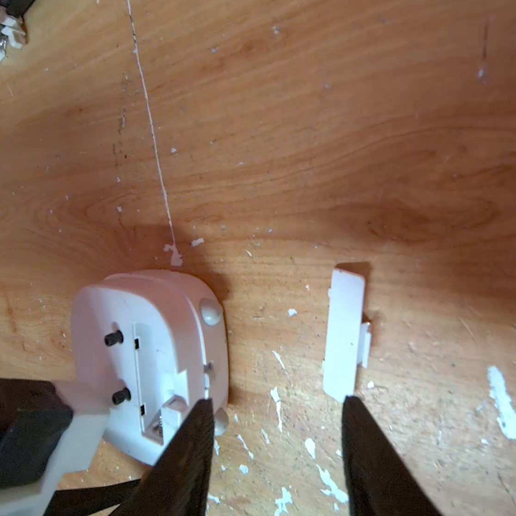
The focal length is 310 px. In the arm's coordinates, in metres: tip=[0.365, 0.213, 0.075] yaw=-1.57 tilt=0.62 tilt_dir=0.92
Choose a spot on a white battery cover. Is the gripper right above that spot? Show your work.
White battery cover: at (347, 332)
Spot straight below the gripper: (341, 345)
Offset right in the picture ≈ 0.003 m
Offset up in the picture ≈ 0.006 m
Picture right, in the arm's axes = (cos(yaw), sin(yaw)) = (cos(-1.57), sin(-1.57)) = (0.001, -1.000)
Picture up, in the arm's axes = (-sin(yaw), cos(yaw)) = (1.000, 0.001)
Move = offset right · picture right + offset up · picture up = 0.003 · (0.001, -1.000) + 0.006 · (1.000, 0.001) = (0.006, -0.003) m
New position = tip + move = (0.365, 0.213) + (0.006, -0.003) = (0.371, 0.210) m
Distance to move = √(0.006² + (-0.003)²) = 0.007 m
Lined up (within 0.02 m)? 0.007 < 0.02, so yes
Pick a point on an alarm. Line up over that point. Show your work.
Alarm: at (151, 313)
Spot straight below the gripper: (341, 345)
Offset right in the picture ≈ -0.084 m
Offset up in the picture ≈ 0.010 m
Picture right, in the arm's axes = (cos(yaw), sin(yaw)) = (cos(-1.57), sin(-1.57)) = (0.001, -1.000)
Picture up, in the arm's axes = (-sin(yaw), cos(yaw)) = (1.000, 0.001)
Move = offset right · picture right + offset up · picture up = -0.084 · (0.001, -1.000) + 0.010 · (1.000, 0.001) = (0.010, 0.084) m
New position = tip + move = (0.365, 0.213) + (0.010, 0.084) = (0.375, 0.297) m
Distance to move = √(0.010² + 0.084²) = 0.085 m
Lined up before the move (within 0.02 m)? 0.085 ≥ 0.02, so no
